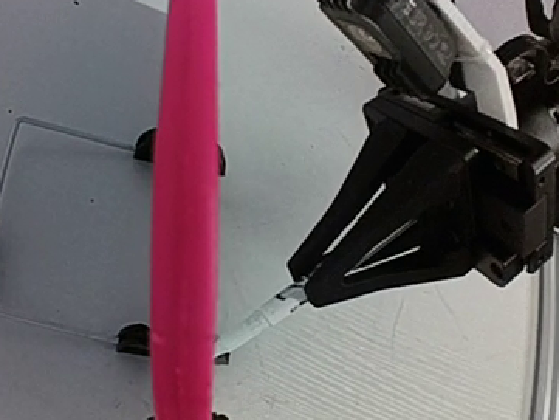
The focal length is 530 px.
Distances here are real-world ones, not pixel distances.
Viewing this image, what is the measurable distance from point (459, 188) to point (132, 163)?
275mm

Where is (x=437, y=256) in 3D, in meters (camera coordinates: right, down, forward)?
(0.072, 0.021, 0.232)

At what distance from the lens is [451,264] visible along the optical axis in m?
0.23

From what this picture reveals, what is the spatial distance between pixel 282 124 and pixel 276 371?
230 mm

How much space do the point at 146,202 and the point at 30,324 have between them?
130mm

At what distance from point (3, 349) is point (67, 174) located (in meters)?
0.14

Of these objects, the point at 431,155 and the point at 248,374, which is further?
the point at 248,374

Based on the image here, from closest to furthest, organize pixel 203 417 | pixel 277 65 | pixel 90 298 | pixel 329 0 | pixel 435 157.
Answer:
1. pixel 203 417
2. pixel 329 0
3. pixel 435 157
4. pixel 90 298
5. pixel 277 65

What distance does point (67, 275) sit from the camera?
339mm

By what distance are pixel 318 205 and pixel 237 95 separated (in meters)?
0.13

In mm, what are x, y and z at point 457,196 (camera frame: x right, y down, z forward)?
(73, -5, 209)

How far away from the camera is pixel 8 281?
31.9cm

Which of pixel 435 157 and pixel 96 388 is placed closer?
pixel 435 157

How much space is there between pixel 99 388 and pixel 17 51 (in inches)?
11.82

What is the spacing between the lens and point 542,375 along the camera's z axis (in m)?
0.46

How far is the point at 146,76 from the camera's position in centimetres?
45.6

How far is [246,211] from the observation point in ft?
1.39

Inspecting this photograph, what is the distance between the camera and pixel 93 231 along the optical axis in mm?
364

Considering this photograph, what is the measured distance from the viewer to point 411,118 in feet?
0.76

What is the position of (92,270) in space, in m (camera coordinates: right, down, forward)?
(-0.129, 0.043, 0.349)

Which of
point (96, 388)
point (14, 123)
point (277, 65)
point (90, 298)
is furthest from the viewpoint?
point (277, 65)

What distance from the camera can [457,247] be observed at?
22.8 centimetres

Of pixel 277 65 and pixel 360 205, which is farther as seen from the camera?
pixel 277 65
